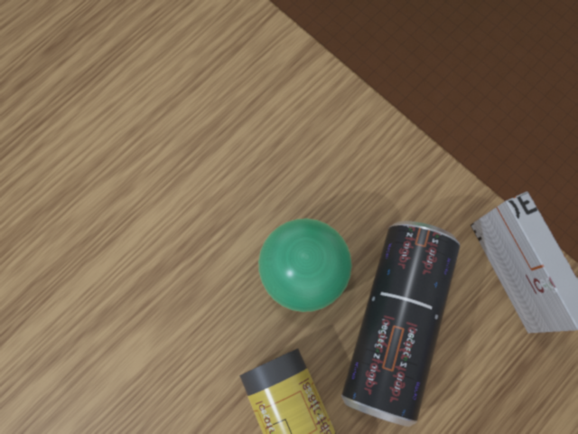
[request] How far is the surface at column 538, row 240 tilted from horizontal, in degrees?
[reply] 0
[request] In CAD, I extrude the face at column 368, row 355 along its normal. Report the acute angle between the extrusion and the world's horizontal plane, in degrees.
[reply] 43
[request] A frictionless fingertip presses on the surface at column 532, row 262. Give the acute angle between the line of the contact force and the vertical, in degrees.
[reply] 90
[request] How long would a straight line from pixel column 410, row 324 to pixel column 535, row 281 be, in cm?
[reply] 9.1
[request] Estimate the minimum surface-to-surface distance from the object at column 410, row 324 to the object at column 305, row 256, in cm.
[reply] 1.8
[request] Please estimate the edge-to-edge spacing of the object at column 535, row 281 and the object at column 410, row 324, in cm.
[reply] 2.7
